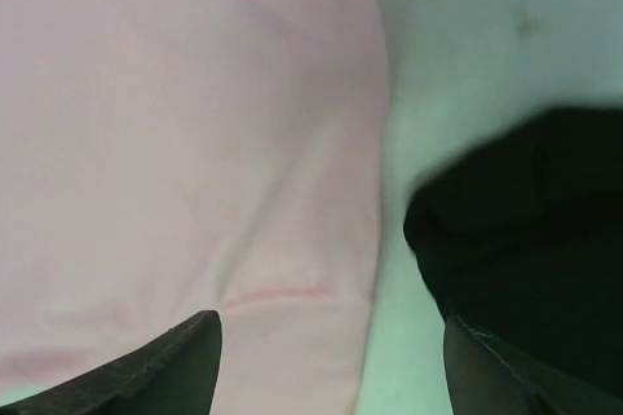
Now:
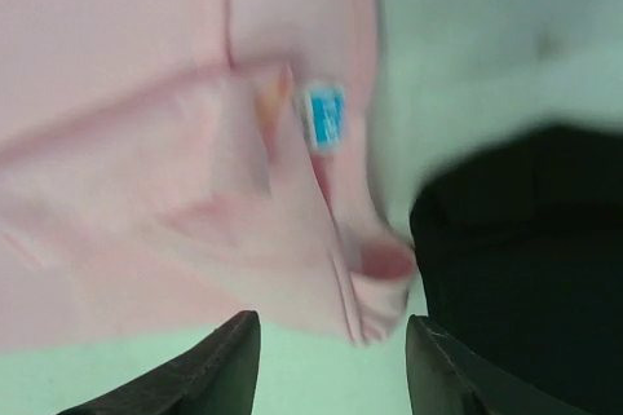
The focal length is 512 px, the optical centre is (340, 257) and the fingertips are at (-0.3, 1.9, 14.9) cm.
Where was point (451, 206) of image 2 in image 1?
[446, 215]
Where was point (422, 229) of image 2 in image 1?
[420, 244]
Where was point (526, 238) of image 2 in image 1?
[537, 238]
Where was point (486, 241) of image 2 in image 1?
[492, 247]
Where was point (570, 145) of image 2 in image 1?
[573, 128]
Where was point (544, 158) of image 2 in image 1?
[545, 146]
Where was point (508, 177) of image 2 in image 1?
[506, 174]
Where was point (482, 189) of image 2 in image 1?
[478, 192]
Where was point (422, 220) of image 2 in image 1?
[417, 235]
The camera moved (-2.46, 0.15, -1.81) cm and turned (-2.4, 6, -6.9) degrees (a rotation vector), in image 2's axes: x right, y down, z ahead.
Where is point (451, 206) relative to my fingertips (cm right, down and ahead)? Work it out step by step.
In image 1: (446, 215)
Lens distortion: small
Corrected for the turn = (446, 215) rotated by (2.4, -6, 6.9) degrees = (397, 204)
Shift in x = 397 - 451 = -54 px
Pixels from centre = 397 - 340 = 57 px
Depth = (focal length · move right - pixels from centre · move ahead) / shift = (512 · (-2.46) - 57 · (-1.81)) / (-54) = (-1259.52 - (-103.17)) / (-54) = -1156.35 / (-54) = 21.4 cm
Right of the camera = (x - centre x) · depth / focal length = (451 - 340) · 21.4 / 512 = 4.6 cm
Down from the camera = (y - centre y) · depth / focal length = (206 - 257) · 21.4 / 512 = -2.1 cm
Offset = (right, down, depth) - fingertips = (4.6, -2.1, 21.4) - (-0.3, 1.9, 14.9) = (4.9, -4.0, 6.5) cm
Would closing now pinch that exact spot? no
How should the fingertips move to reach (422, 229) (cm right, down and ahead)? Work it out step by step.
In image 1: (420, 244)
Lens distortion: small
Corrected for the turn = (420, 244) rotated by (2.4, -6, 6.9) degrees = (368, 229)
Shift in x = 368 - 422 = -54 px
Pixels from centre = 368 - 340 = 28 px
Depth = (focal length · move right - pixels from centre · move ahead) / shift = (512 · (-2.46) - 28 · (-1.81)) / (-54) = (-1259.52 - (-50.68)) / (-54) = -1208.84 / (-54) = 22.4 cm
Right of the camera = (x - centre x) · depth / focal length = (422 - 340) · 22.4 / 512 = 3.6 cm
Down from the camera = (y - centre y) · depth / focal length = (229 - 257) · 22.4 / 512 = -1.2 cm
Offset = (right, down, depth) - fingertips = (3.6, -1.2, 22.4) - (-0.3, 1.9, 14.9) = (3.9, -3.1, 7.5) cm
Would closing now pinch that exact spot? no
